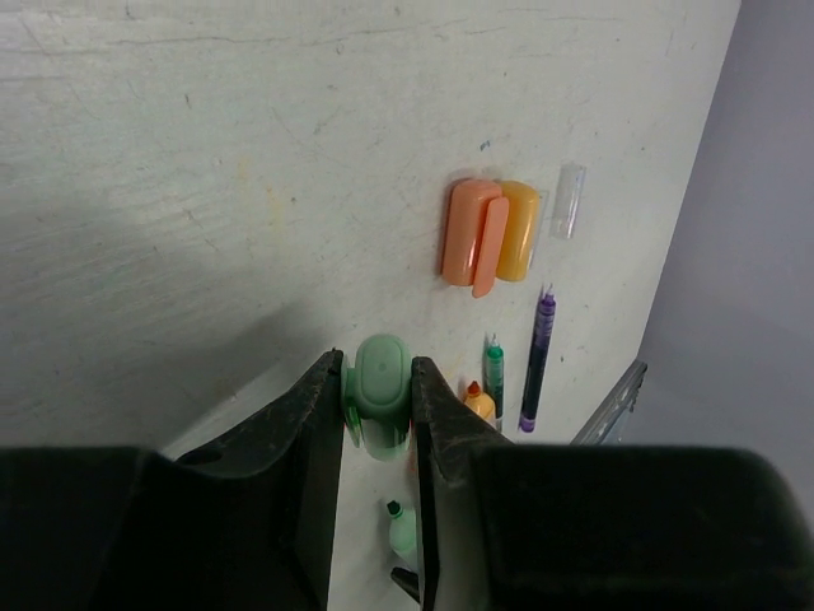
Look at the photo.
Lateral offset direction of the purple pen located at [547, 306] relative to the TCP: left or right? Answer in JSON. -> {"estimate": "right"}
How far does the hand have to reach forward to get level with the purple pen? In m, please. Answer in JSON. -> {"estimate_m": 0.113}
